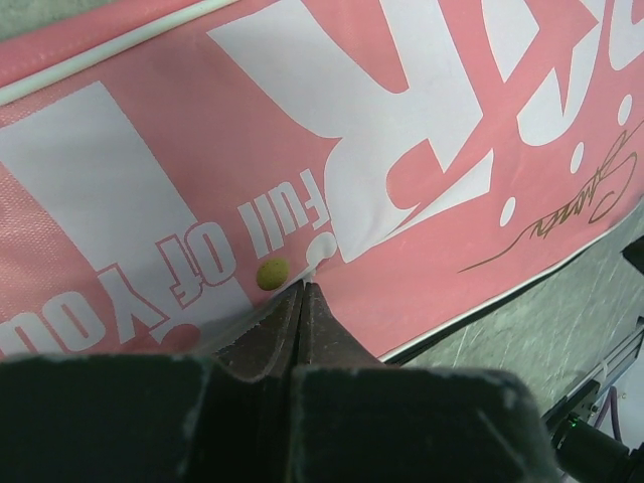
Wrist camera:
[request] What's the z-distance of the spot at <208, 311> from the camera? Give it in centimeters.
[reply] 13 cm.
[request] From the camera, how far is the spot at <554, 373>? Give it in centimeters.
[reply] 41 cm.
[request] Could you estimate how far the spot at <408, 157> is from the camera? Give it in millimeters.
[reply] 153 mm.
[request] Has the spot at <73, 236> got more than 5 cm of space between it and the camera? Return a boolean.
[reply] True
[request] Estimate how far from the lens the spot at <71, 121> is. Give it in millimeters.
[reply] 91 mm.
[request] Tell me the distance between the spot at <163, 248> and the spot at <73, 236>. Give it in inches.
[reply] 1 in.
